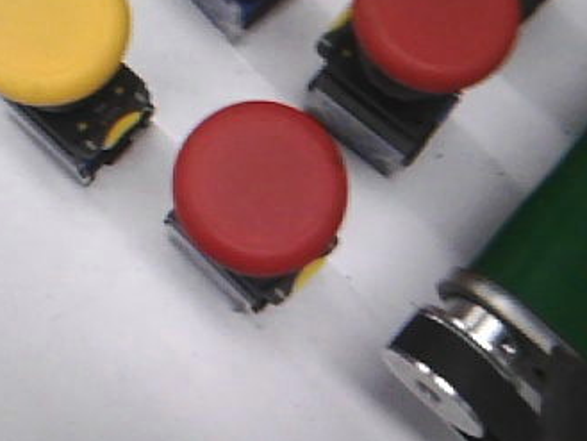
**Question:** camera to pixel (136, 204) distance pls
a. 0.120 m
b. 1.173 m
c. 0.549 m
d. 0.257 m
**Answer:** d.

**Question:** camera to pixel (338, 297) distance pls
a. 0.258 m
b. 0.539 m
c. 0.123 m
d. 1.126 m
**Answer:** a.

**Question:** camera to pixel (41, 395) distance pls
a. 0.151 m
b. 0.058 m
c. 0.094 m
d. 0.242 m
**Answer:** d.

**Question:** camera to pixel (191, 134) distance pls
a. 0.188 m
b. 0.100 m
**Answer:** a.

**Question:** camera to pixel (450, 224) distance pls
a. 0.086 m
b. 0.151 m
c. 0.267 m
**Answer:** c.

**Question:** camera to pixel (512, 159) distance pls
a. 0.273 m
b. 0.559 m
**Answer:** a.

